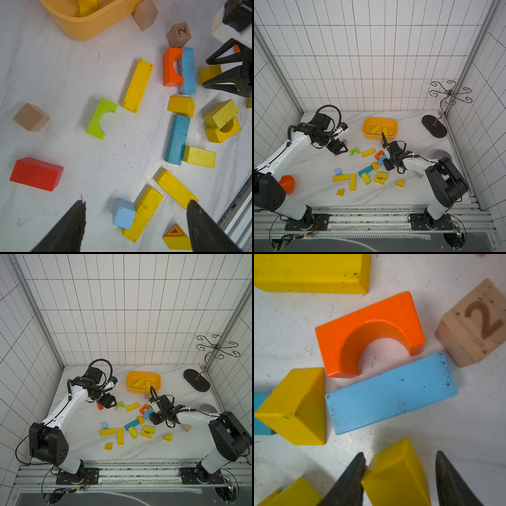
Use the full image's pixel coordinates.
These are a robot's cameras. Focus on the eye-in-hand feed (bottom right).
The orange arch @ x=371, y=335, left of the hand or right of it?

left

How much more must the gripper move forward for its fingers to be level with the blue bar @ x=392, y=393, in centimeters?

1.7

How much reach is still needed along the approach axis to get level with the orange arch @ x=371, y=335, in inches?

1.5

